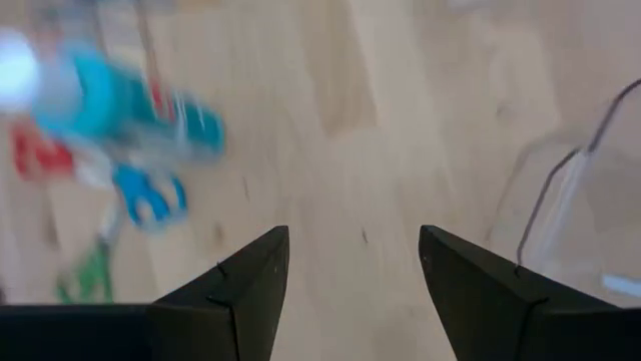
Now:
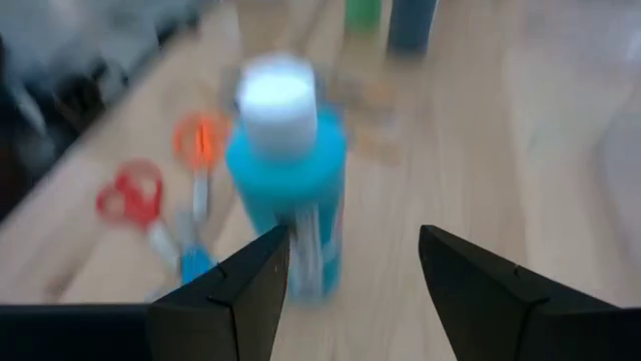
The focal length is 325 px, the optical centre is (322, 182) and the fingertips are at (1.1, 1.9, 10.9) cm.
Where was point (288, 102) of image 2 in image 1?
[23, 85]
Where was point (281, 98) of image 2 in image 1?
[16, 83]
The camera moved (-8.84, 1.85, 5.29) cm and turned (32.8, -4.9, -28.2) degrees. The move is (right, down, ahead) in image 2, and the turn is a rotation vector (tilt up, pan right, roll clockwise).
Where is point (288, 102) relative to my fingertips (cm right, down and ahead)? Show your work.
In image 1: (23, 85)
Lens distortion: small
Corrected for the turn = (23, 85) rotated by (-32.8, 4.9, 28.2) degrees = (122, 163)
Shift in x = 122 − 288 = -166 px
Pixels from centre = 122 − 322 = -200 px
Depth = (focal length × move right − pixels from centre × move ahead) ÷ shift = (325 × (-8.84) − (-200) × 5.29) ÷ (-166) = (-2873 − (-1058)) ÷ (-166) = -1815 ÷ (-166) = 10.9 cm
Right of the camera = (x − centre x) × depth ÷ focal length = (288 − 322) × 10.9 ÷ 325 = -1.1 cm
Down from the camera = (y − centre y) × depth ÷ focal length = (102 − 182) × 10.9 ÷ 325 = -2.7 cm
Offset = (right, down, depth) − fingertips = (-1.1, -2.7, 10.9) − (1.1, 1.9, 10.9) = (-2.2, -4.6, 0.0) cm
Would the fingertips close on that exact spot? no
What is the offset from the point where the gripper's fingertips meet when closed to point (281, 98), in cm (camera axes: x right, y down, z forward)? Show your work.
In image 1: (16, 83)
Lens distortion: small
Corrected for the turn = (16, 83) rotated by (-32.8, 4.9, 28.2) degrees = (119, 160)
Shift in x = 119 − 281 = -162 px
Pixels from centre = 119 − 322 = -203 px
Depth = (focal length × move right − pixels from centre × move ahead) ÷ shift = (325 × (-8.84) − (-203) × 5.29) ÷ (-162) = (-2873 − (-1073.87)) ÷ (-162) = -1799.13 ÷ (-162) = 11.1 cm
Right of the camera = (x − centre x) × depth ÷ focal length = (281 − 322) × 11.1 ÷ 325 = -1.4 cm
Down from the camera = (y − centre y) × depth ÷ focal length = (98 − 182) × 11.1 ÷ 325 = -2.9 cm
Offset = (right, down, depth) − fingertips = (-1.4, -2.9, 11.1) − (1.1, 1.9, 10.9) = (-2.5, -4.8, 0.2) cm
Would the fingertips close on that exact spot? no
